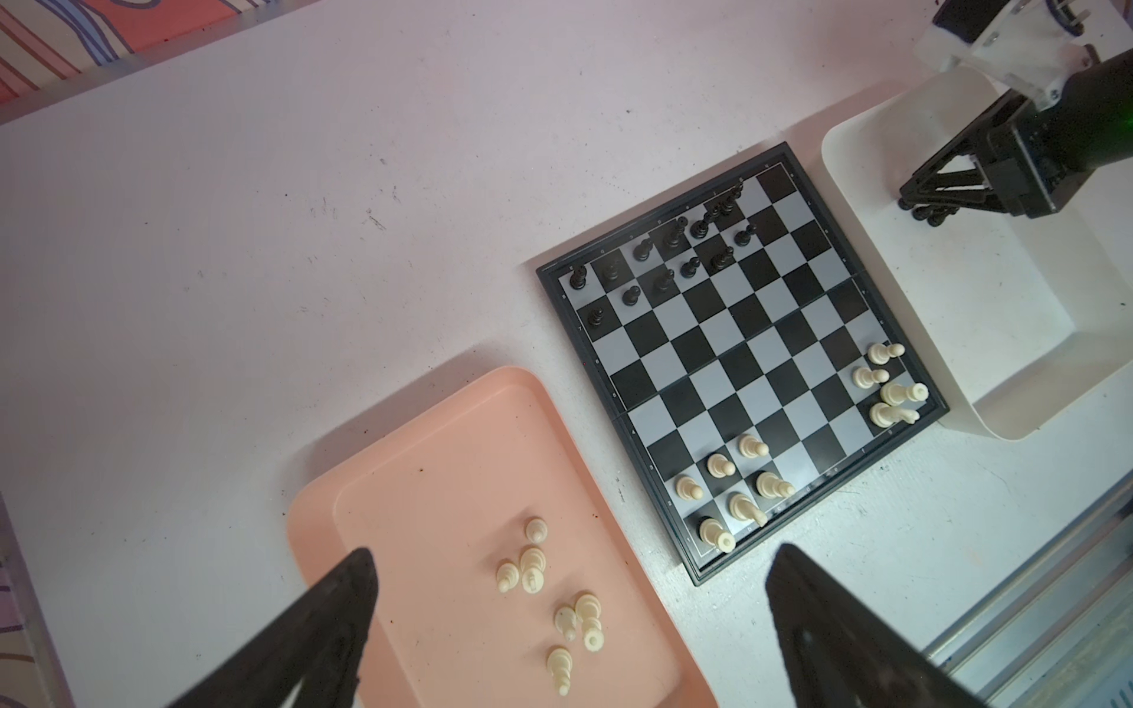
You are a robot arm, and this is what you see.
the board seen at x=729, y=355 breadth (millimetres) = 245
farther of the white tray seen at x=1009, y=296 and the pink tray seen at x=434, y=497 = white tray
viewer distance to the board seen at x=729, y=355 (millimetres) = 313
